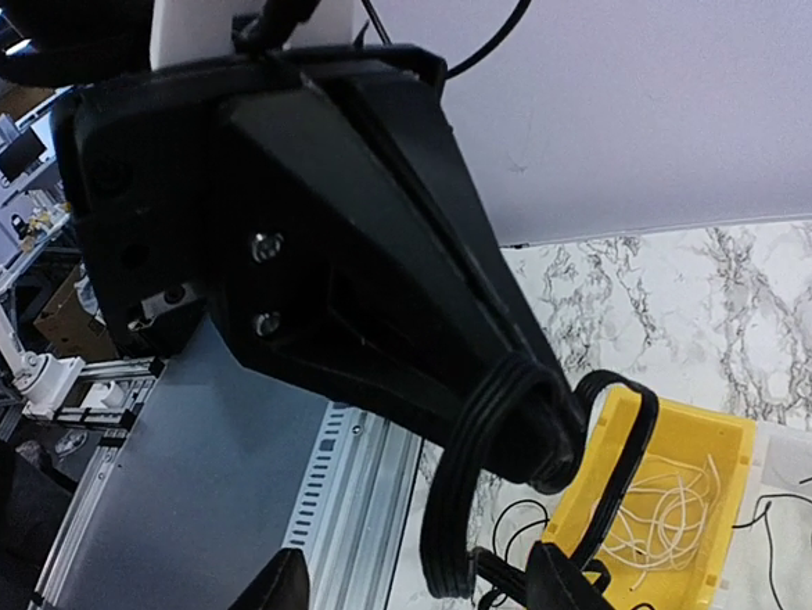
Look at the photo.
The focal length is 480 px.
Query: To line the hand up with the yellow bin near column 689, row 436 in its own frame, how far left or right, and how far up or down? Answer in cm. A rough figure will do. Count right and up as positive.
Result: (21, -13)
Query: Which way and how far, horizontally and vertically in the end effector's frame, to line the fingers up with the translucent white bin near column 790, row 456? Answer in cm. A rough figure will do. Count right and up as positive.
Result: (27, -11)
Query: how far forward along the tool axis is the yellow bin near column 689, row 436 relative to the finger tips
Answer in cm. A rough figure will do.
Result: 19
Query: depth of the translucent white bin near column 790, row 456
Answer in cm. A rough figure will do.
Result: 26
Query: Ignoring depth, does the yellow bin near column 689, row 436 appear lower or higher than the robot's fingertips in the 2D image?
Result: higher
